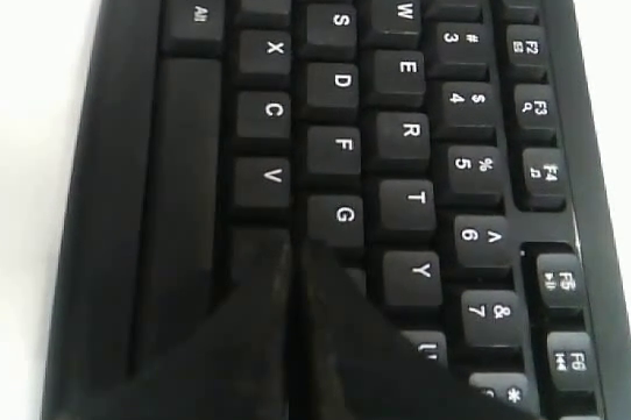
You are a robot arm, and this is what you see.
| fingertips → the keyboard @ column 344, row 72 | 0.069 meters |
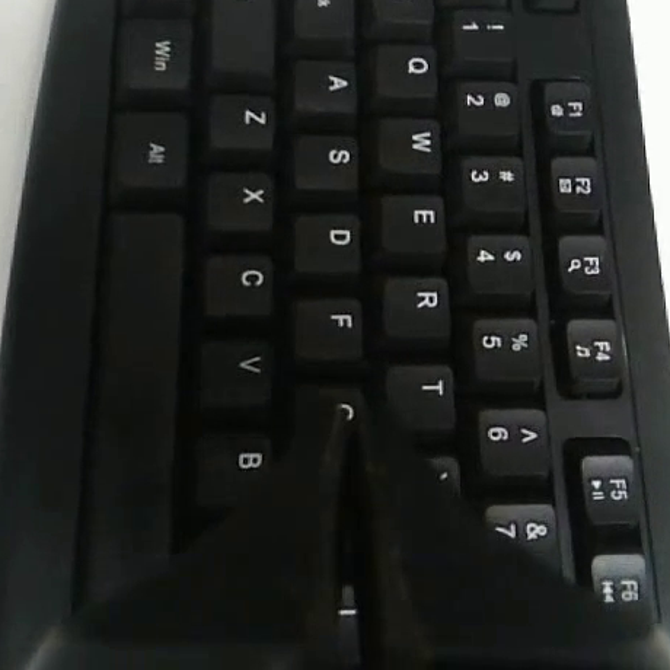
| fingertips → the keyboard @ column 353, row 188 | 0.068 meters |
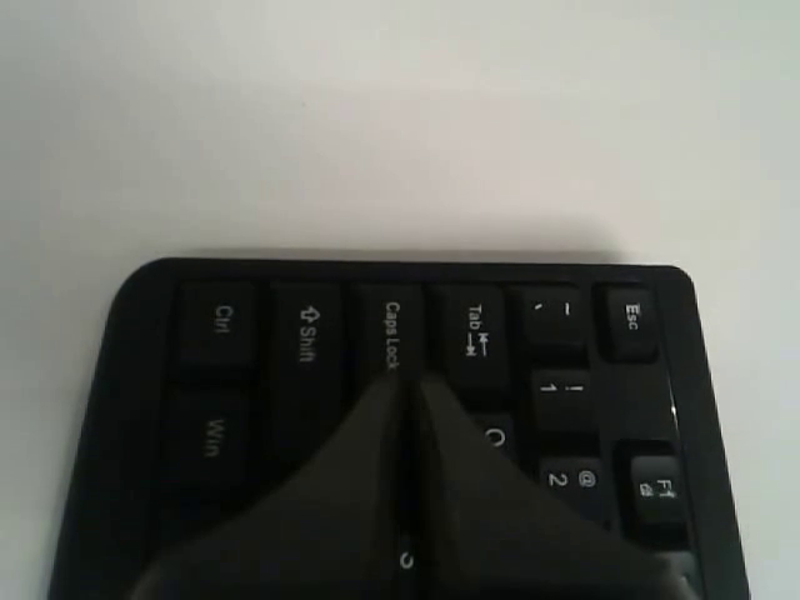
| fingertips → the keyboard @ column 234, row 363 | 0.041 meters |
